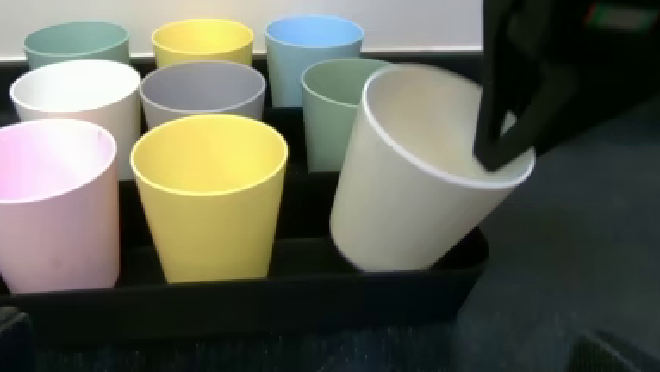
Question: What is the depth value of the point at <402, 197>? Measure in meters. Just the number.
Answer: 0.243

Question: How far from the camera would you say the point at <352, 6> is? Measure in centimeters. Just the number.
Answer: 46.5

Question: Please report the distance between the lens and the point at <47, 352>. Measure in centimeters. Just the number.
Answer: 26.0

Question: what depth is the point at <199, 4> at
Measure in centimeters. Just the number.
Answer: 43.7

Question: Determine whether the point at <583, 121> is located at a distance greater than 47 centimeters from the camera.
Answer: No

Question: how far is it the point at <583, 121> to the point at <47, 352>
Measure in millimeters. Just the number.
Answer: 256

